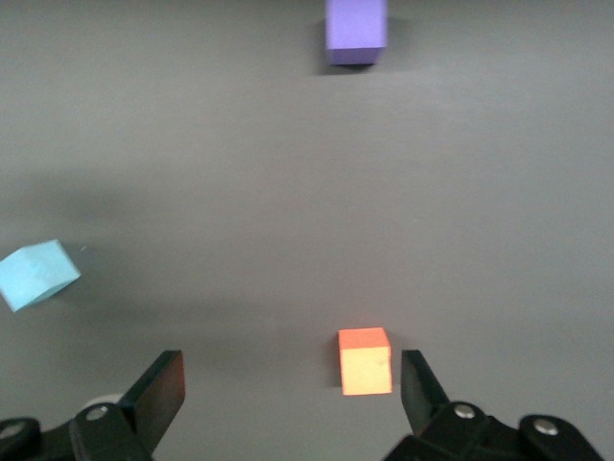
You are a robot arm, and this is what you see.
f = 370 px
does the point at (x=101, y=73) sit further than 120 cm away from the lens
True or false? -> False.
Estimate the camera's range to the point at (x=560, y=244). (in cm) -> Depth: 49.5 cm.
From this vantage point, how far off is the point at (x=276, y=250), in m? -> That's 0.510 m.
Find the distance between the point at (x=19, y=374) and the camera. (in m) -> The point at (x=19, y=374) sits about 0.551 m away.
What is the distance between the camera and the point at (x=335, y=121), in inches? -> Roughly 19.0 in from the viewpoint.
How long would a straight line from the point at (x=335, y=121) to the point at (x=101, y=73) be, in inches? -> That's roughly 12.4 in.
